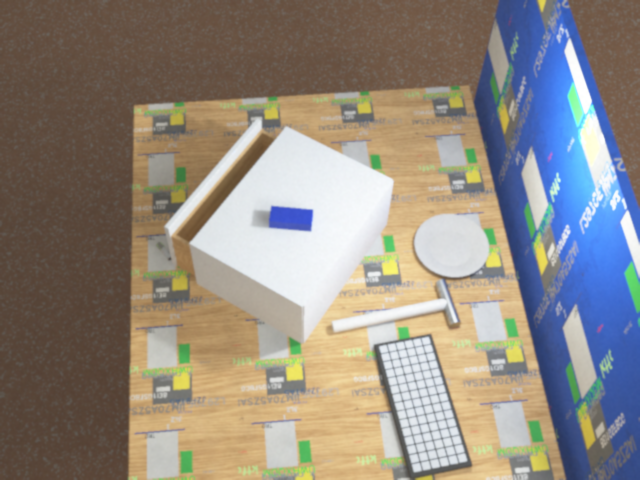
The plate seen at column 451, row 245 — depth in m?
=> From the look of it, the plate seen at column 451, row 245 is 2.11 m from the camera.
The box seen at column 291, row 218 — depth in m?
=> From the look of it, the box seen at column 291, row 218 is 1.90 m from the camera.
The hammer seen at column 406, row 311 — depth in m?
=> From the look of it, the hammer seen at column 406, row 311 is 1.99 m from the camera.
